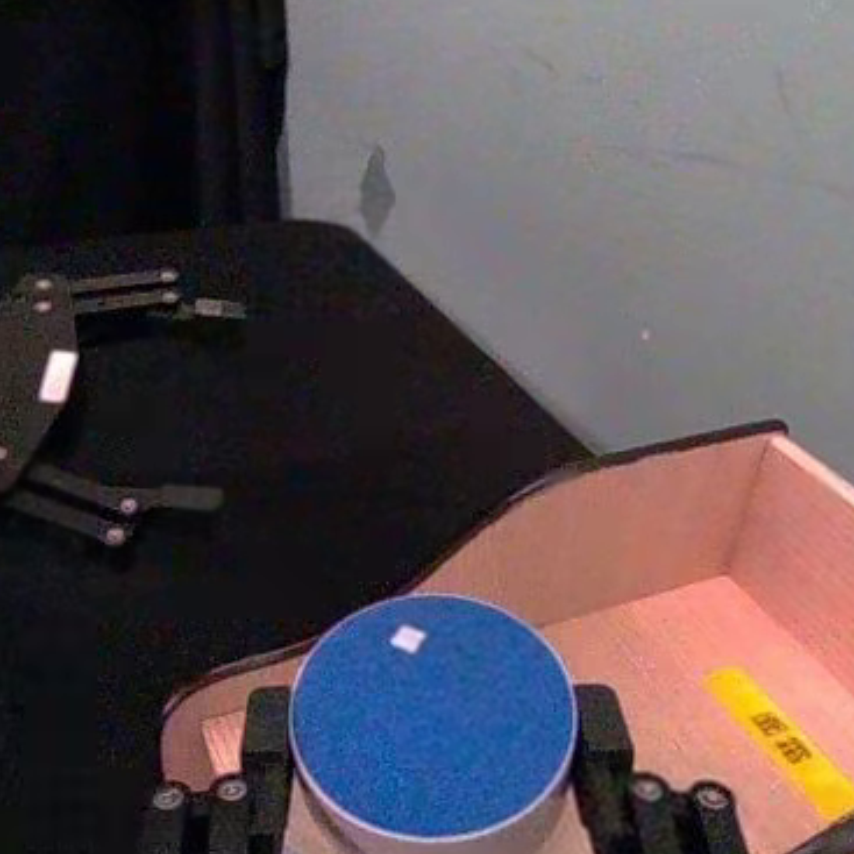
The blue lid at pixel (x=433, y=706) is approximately 46 millimeters in width.
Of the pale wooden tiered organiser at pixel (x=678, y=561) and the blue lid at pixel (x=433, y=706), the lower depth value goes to the blue lid.
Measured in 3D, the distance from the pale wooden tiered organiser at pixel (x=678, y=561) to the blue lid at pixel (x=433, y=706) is 157 millimeters.
